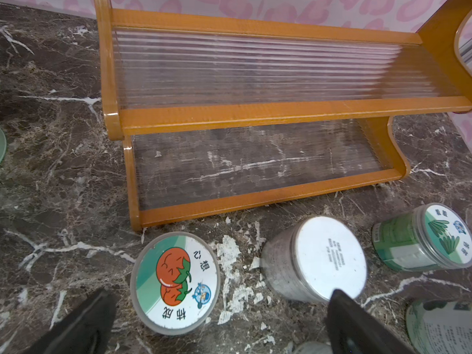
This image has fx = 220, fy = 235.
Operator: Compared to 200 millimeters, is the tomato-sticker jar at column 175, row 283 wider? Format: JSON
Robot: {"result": false}
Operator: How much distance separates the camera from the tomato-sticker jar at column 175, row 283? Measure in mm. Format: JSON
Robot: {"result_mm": 205}
